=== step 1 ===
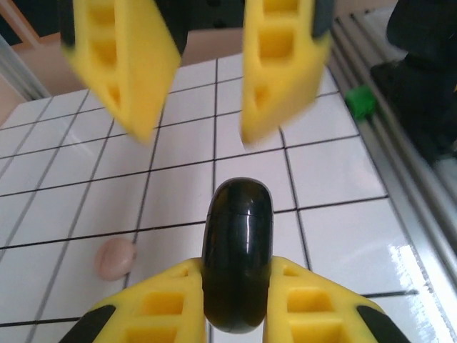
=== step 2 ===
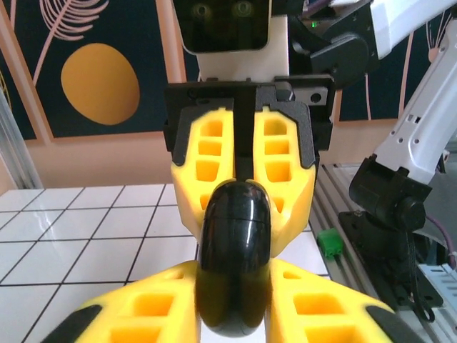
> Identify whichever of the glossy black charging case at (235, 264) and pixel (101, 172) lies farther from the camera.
Pixel (101, 172).
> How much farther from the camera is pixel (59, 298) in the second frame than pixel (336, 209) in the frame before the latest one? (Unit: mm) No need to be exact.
86 millimetres.
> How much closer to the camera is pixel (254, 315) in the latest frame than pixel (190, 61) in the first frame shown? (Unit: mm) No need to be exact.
586 millimetres.
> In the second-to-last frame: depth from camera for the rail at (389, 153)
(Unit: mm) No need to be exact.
~352 millimetres.
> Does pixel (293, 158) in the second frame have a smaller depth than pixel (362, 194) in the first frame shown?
Yep.
